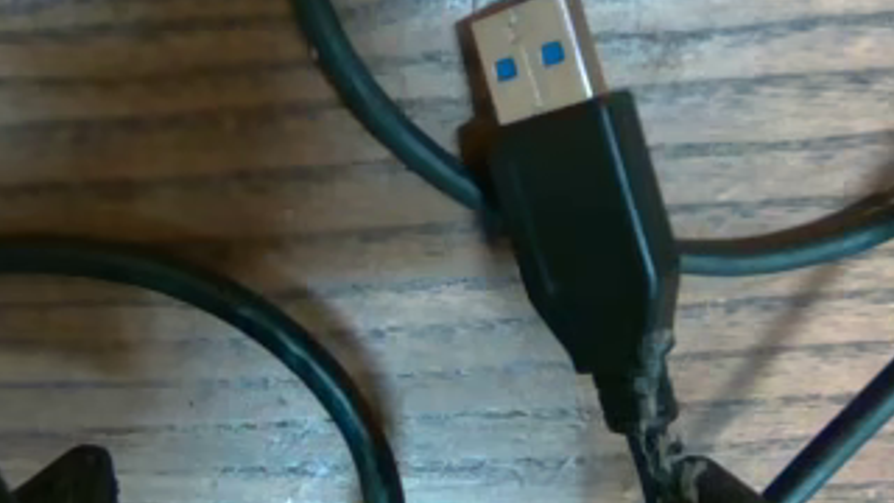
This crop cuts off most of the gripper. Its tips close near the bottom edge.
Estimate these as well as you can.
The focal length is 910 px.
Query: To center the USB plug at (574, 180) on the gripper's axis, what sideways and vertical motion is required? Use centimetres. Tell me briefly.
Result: Go 2.0 cm right and 2.9 cm up.
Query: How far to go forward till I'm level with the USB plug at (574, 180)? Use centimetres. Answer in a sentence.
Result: Projected onto the approach axis, the distance from the fingertips to the USB plug at (574, 180) comes to 1.7 cm.
